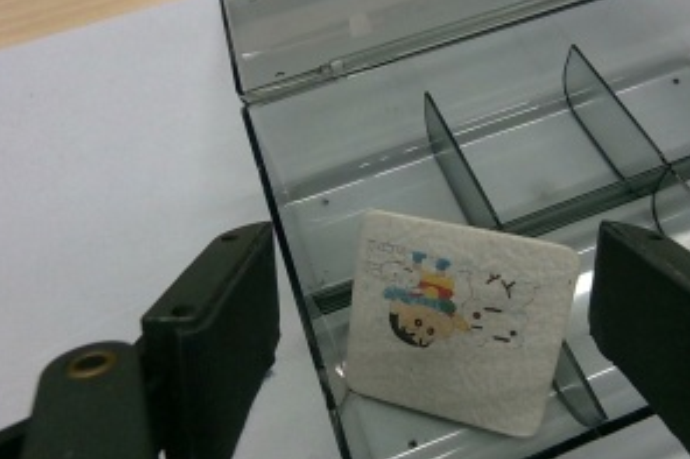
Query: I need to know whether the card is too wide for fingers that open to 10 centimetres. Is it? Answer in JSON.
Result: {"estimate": false}
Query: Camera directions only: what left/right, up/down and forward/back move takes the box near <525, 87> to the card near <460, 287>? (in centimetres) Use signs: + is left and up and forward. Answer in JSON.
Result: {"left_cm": 3.5, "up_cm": -7.2, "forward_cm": -6.5}
